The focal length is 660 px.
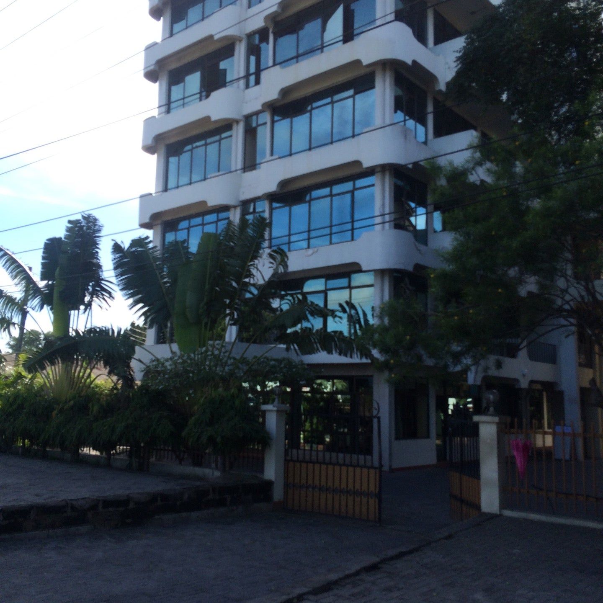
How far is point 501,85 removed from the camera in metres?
18.0

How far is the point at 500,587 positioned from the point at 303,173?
53.7 feet

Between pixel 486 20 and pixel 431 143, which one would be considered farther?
pixel 431 143

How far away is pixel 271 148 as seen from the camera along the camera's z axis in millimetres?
23000

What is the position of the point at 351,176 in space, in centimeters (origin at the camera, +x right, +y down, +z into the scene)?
(161, -401, 2114)

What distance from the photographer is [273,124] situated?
2323 centimetres

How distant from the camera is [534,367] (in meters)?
27.7

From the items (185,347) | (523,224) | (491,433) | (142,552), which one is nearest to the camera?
(142,552)

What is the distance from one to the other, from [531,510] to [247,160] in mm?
16934

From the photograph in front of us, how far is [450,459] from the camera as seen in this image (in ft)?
39.9

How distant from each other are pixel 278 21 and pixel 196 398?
51.3 feet

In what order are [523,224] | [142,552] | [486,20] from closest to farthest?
[142,552] → [523,224] → [486,20]

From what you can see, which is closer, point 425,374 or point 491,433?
point 491,433

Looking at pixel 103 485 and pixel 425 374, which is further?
pixel 425 374

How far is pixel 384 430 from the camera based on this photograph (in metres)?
19.6

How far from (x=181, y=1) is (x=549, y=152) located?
63.6ft

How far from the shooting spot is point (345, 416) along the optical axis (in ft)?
36.5

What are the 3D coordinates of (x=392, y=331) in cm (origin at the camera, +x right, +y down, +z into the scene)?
(193, 64, 1400)

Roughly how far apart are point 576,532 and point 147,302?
10.5 m

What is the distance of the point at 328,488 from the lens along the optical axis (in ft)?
37.4

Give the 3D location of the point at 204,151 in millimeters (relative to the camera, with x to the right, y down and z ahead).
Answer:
(-3687, -5734, 25172)

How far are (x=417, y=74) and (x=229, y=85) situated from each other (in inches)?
278

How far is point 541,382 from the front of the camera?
29578 millimetres
